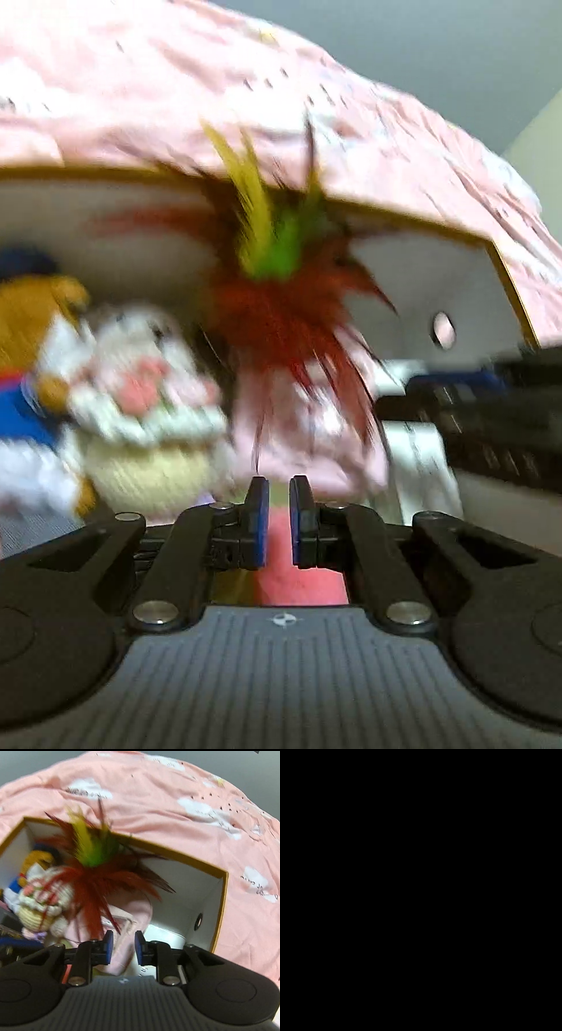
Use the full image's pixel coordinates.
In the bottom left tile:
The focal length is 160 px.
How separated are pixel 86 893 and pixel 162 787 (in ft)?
1.33

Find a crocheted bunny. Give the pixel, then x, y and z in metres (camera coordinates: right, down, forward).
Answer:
(41, 899), at (-0.118, 0.010, 0.168)

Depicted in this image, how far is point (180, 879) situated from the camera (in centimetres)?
18.2

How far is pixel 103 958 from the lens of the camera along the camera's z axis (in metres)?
0.09

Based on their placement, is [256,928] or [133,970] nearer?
[133,970]

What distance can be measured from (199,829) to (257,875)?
0.21 meters

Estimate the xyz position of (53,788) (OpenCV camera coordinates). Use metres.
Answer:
(-0.251, -0.318, 0.365)

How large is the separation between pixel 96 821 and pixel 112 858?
0.673 feet

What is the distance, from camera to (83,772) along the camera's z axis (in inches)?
14.26

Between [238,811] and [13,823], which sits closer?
[13,823]

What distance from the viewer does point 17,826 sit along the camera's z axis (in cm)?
18.4

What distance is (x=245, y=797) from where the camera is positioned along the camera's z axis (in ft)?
2.30

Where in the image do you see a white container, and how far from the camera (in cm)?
(161, 936), 21.8 cm

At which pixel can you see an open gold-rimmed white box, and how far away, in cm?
[222,897], 12.9 cm

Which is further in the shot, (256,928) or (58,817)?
(58,817)

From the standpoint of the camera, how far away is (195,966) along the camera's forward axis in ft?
0.22

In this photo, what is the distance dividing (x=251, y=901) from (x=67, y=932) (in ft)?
1.08

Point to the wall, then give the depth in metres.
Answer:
(210, 912), 0.151 metres

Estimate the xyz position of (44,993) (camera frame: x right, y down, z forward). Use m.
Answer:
(-0.032, 0.036, 0.041)

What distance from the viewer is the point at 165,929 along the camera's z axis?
0.22 metres

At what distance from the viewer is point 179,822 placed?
34.2 cm
